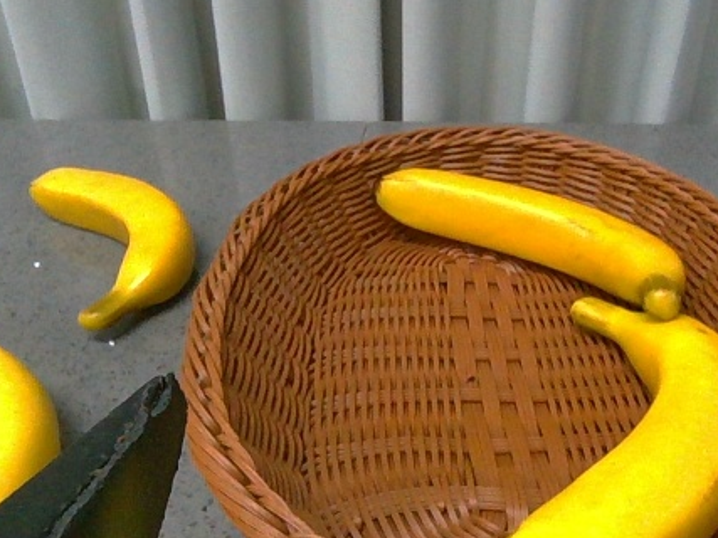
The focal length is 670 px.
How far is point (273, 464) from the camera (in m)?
0.247
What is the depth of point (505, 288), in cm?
37.3
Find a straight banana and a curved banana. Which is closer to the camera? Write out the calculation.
Straight banana: at (532, 231), depth ~ 36.9 cm
Curved banana: at (633, 500), depth ~ 20.6 cm
Compare the depths: 20.6 < 36.9
Answer: curved banana
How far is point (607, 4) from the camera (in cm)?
60.7
